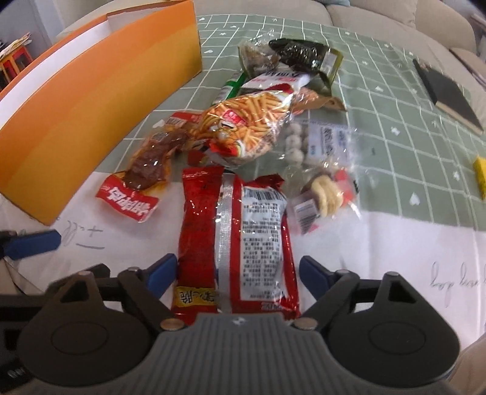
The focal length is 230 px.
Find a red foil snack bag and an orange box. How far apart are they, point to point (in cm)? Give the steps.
Red foil snack bag: at (237, 266), depth ≈ 12.6 cm
Orange box: at (81, 96), depth ≈ 15.6 cm
Difference in the image plane ≈ 19.9 cm
Depth difference = 15.6 − 12.6 = 3.0 cm
Distance = √(difference in the image plane² + depth difference²) = √(19.9² + 3.0²) = 20.1 cm
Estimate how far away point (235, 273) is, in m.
0.124
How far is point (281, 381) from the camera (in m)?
0.036
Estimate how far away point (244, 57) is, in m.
0.226
